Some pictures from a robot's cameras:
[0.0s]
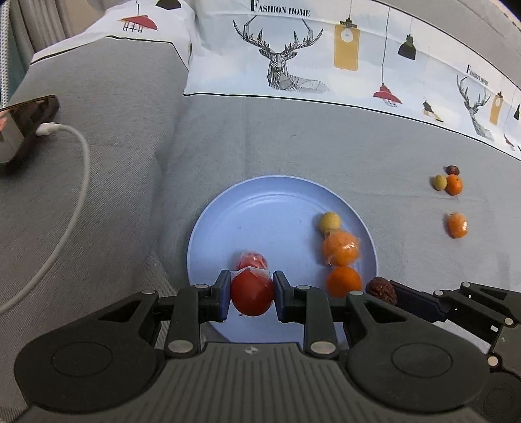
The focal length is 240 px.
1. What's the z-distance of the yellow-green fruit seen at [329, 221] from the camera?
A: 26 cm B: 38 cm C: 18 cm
A
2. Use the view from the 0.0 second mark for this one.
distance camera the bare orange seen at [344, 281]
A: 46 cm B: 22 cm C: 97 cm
B
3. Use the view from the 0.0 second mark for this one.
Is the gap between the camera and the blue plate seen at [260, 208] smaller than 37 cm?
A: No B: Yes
B
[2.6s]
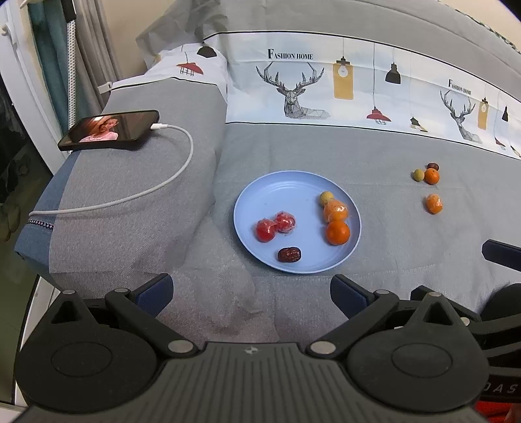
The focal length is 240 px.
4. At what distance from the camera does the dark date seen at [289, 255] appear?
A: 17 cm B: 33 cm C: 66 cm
B
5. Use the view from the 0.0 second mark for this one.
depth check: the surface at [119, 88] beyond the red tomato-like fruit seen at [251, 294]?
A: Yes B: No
A
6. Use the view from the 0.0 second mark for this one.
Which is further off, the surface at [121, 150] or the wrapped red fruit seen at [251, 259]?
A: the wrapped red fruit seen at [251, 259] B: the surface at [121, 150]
A
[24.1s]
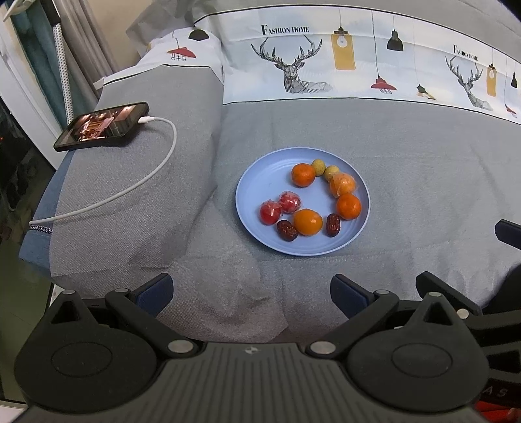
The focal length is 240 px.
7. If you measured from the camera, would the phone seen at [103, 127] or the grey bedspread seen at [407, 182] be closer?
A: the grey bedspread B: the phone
B
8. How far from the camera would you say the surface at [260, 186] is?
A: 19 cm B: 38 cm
B
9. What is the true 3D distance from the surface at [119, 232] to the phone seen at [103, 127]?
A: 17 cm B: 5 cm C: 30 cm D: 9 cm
A
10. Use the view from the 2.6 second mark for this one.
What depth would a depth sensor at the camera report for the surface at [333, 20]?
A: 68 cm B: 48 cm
B
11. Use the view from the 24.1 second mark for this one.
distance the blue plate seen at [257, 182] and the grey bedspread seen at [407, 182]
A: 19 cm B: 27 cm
B
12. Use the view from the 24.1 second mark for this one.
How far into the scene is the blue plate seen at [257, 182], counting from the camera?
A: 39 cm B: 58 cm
A
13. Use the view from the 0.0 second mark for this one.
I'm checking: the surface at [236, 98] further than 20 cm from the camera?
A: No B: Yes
B
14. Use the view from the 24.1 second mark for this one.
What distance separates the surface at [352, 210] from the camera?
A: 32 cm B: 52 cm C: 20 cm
A
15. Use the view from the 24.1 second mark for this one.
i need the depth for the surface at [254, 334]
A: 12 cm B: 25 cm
B
